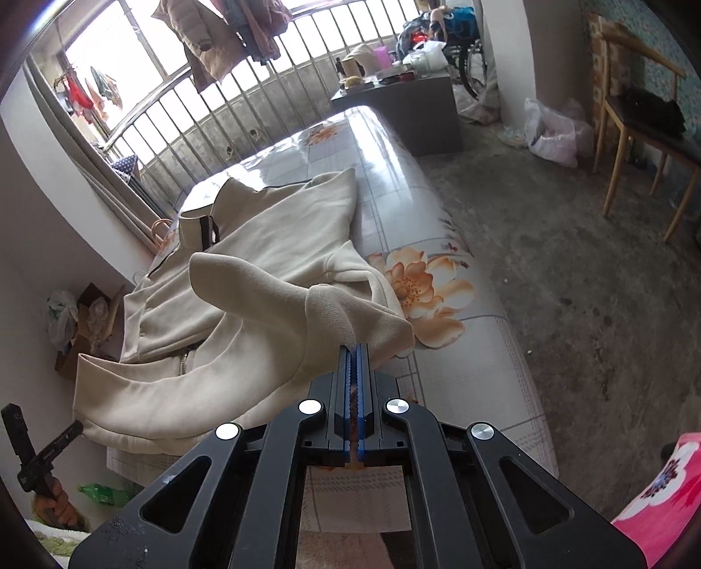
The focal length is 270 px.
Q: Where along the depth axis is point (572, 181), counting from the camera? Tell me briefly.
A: Close to 82.0 centimetres.
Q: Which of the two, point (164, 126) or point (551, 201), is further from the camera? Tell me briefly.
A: Point (164, 126) is further.
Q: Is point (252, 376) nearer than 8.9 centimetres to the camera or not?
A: No.
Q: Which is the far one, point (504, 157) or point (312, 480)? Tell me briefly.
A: I'd go with point (504, 157).
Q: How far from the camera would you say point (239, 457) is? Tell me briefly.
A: Approximately 6.0 centimetres.
